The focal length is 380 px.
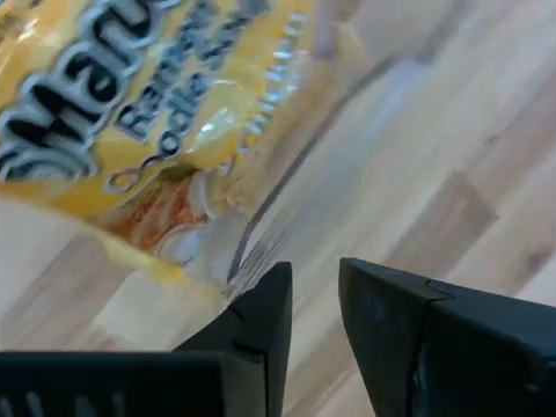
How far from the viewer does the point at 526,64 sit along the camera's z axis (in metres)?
0.197

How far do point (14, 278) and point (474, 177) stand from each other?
0.799 ft

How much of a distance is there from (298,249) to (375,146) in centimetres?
6.7

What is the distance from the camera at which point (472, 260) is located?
20.8 centimetres

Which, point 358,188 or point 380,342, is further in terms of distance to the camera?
point 358,188

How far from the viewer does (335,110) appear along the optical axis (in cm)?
19.0

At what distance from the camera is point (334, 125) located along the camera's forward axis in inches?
7.52

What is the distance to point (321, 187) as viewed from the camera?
0.194 m

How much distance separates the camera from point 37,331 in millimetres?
188

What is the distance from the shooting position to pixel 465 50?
193 millimetres

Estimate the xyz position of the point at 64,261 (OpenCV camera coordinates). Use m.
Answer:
(-0.107, 0.026, 0.185)

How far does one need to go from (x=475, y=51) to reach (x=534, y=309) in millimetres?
182

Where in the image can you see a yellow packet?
[124,129]

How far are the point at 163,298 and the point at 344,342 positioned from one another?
10.1 centimetres

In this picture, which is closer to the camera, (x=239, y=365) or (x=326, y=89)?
(x=239, y=365)

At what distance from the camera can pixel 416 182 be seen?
19.9cm

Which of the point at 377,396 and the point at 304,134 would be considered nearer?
the point at 377,396

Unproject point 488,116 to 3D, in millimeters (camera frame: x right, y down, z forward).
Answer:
(112, -49, 198)
